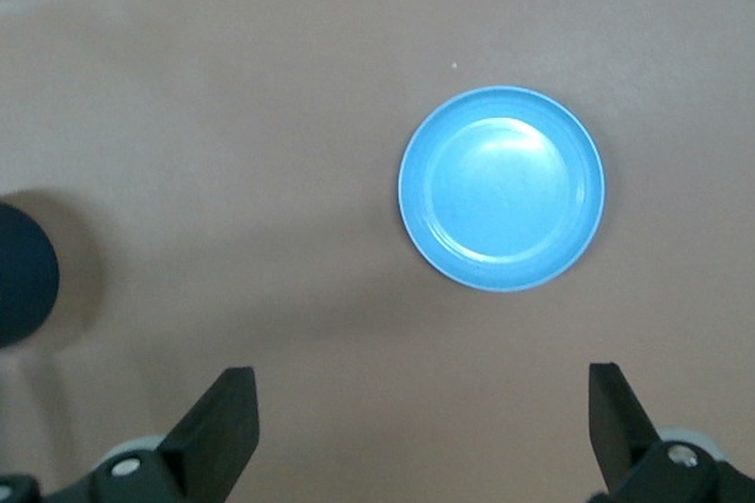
Where's the blue plate at pixel (501,178) relative to the claw, left or right?
Right.
From the tips of the fingers, how far forward along the approach axis is the blue plate at pixel (501,178)? No need to be exact.
396 mm.
